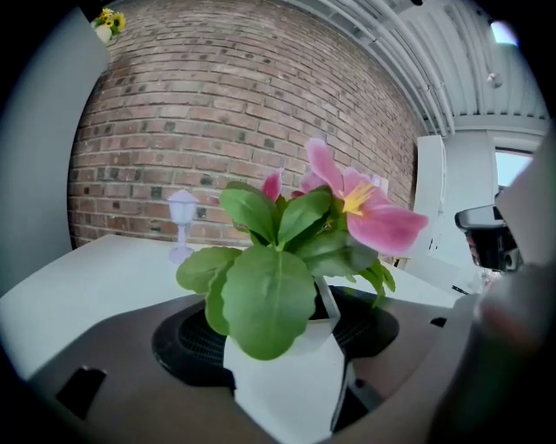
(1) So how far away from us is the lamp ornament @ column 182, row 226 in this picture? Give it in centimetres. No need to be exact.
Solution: ~29 centimetres
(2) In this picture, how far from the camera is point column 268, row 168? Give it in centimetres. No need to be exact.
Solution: ~47 centimetres
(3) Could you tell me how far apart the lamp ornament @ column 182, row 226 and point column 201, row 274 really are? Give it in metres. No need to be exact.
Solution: ~0.30 metres
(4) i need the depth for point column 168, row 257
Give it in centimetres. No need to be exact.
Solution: ~29 centimetres
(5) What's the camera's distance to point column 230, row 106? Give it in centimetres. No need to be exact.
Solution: ~37 centimetres
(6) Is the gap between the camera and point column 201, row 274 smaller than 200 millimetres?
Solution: Yes
